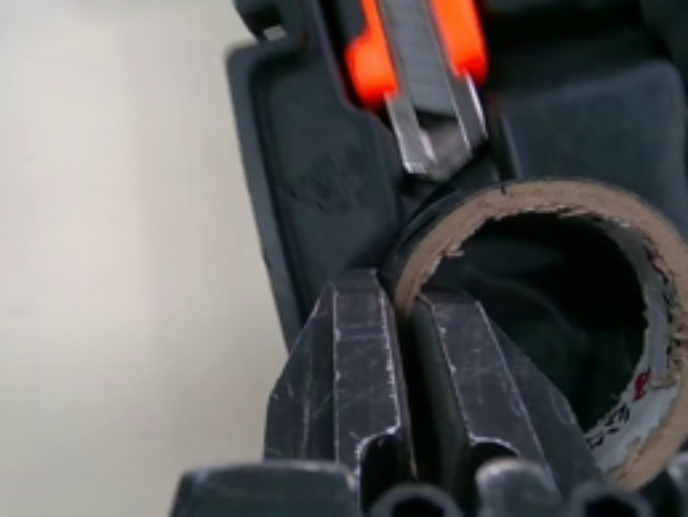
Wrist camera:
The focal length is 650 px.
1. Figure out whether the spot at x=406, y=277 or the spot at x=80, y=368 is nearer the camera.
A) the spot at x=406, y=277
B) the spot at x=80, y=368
A) the spot at x=406, y=277
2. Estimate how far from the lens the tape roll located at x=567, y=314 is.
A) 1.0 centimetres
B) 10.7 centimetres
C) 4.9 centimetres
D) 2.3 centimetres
B) 10.7 centimetres
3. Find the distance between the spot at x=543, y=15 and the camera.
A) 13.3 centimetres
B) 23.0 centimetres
A) 13.3 centimetres
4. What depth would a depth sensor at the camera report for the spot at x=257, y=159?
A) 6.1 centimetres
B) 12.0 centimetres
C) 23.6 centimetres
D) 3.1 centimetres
B) 12.0 centimetres
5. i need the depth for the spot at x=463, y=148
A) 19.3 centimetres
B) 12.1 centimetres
B) 12.1 centimetres
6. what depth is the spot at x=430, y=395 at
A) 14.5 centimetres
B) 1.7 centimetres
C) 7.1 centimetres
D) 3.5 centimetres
C) 7.1 centimetres
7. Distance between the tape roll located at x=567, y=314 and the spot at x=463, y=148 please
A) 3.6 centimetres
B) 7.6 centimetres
A) 3.6 centimetres
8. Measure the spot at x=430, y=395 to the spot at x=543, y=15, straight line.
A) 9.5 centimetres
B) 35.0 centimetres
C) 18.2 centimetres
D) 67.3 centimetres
A) 9.5 centimetres
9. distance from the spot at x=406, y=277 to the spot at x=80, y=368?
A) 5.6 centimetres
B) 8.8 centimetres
B) 8.8 centimetres
